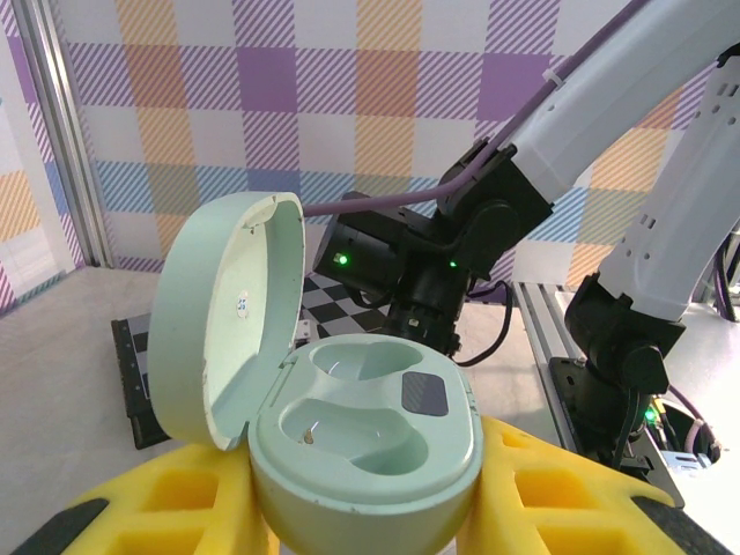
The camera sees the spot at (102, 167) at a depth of 0.763 m.
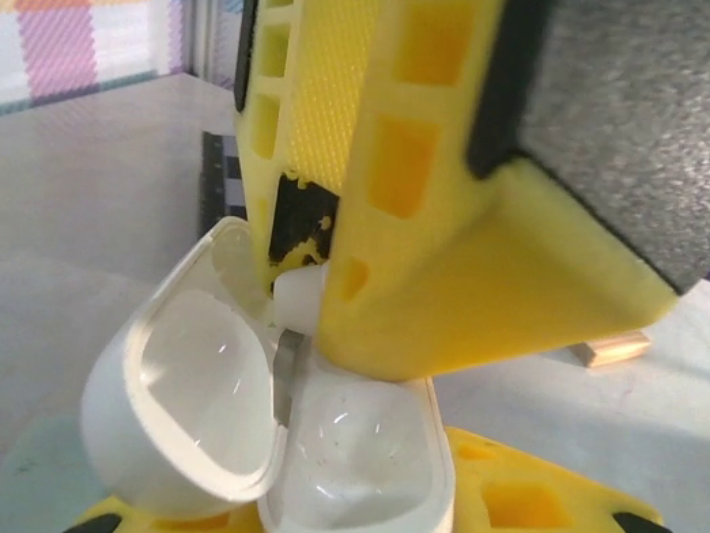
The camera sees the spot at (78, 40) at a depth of 0.587 m.
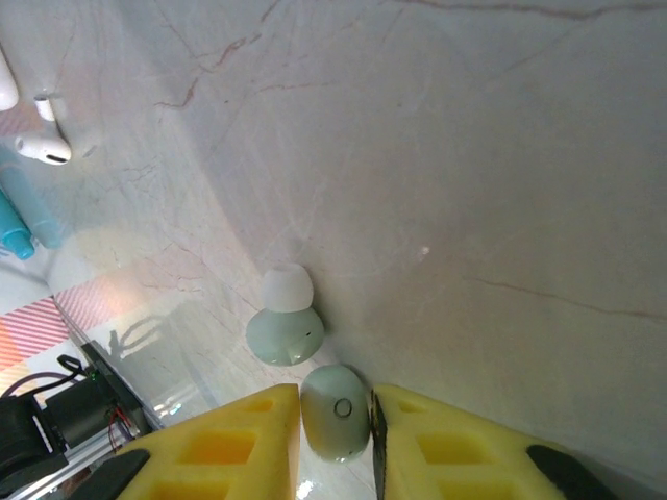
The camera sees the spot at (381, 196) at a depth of 0.069 m.
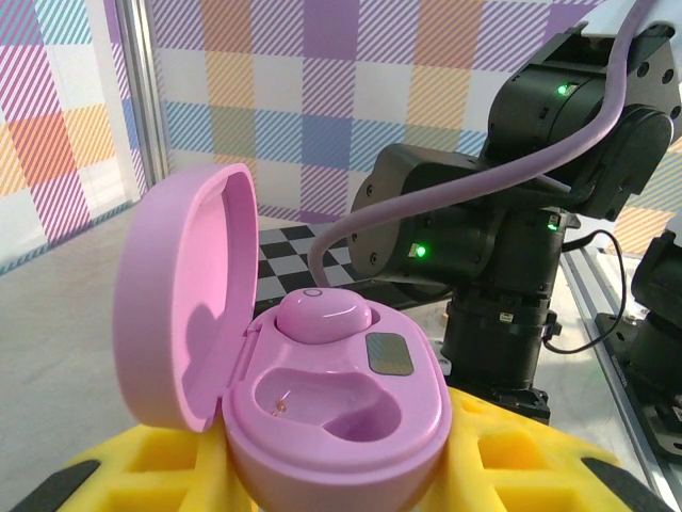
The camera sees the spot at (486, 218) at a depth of 0.217 m.
